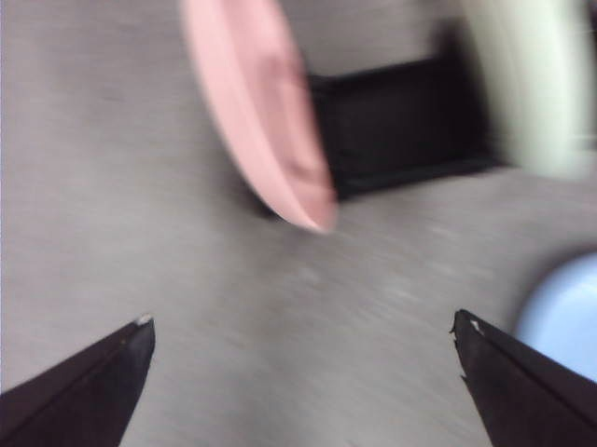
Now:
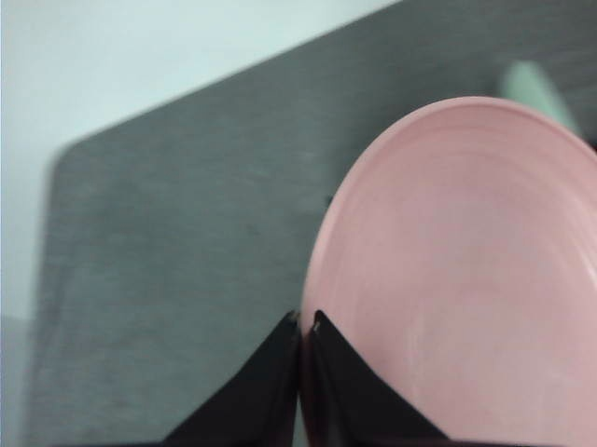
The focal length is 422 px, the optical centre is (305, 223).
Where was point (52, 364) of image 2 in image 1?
out of view
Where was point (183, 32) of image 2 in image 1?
out of view
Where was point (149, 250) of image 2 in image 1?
out of view
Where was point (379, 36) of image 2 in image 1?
out of view
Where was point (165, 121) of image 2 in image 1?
out of view
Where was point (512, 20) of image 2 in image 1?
out of view
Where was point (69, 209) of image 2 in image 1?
out of view
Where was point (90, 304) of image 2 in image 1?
out of view
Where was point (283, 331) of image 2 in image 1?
on the gripper
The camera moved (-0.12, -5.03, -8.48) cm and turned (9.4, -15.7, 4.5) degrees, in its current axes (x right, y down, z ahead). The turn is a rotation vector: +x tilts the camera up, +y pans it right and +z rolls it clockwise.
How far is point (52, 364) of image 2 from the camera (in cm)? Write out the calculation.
Same point in image 1: out of view, so can't triangulate
Estimated depth ≈ 57.4 cm
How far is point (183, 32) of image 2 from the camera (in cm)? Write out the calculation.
Same point in image 1: out of view, so can't triangulate
Estimated depth ≈ 60.1 cm
